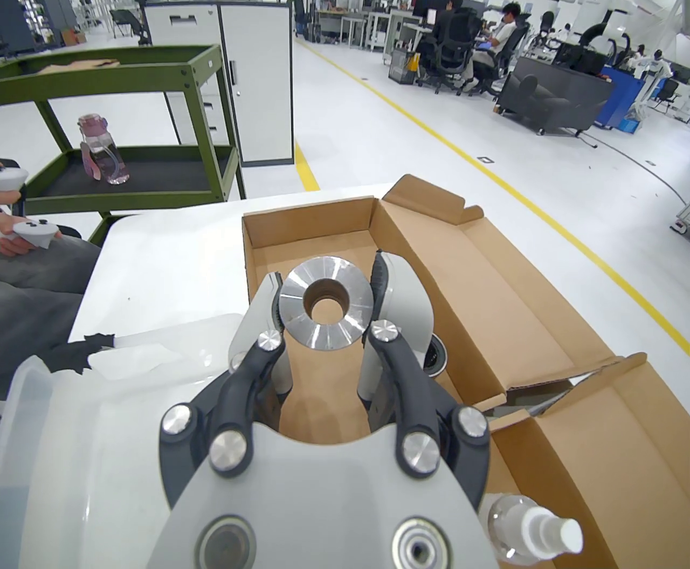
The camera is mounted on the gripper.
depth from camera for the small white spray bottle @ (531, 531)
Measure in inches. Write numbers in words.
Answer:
five inches
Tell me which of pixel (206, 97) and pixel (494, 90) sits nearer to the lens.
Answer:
pixel (206, 97)
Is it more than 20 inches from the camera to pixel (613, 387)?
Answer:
no
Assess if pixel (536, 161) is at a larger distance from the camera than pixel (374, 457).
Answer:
yes
